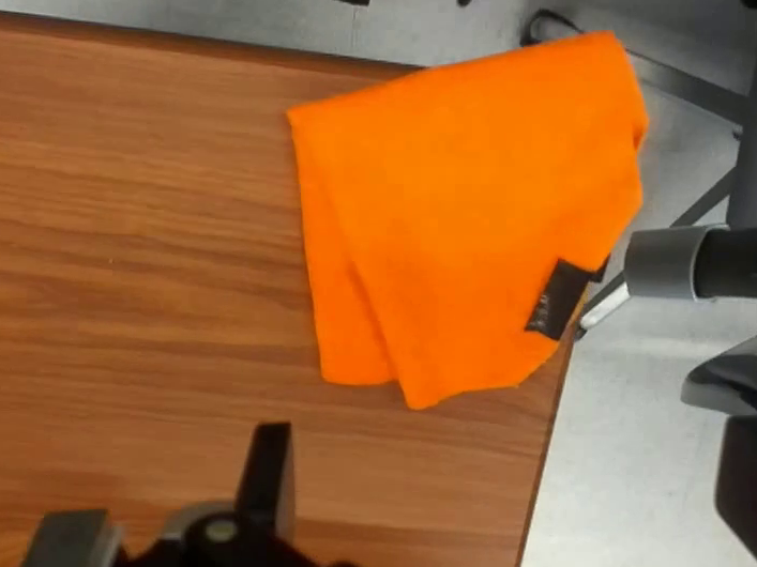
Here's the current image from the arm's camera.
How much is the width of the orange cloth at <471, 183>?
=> 16.6cm
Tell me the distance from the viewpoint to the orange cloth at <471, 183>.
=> 37.7cm
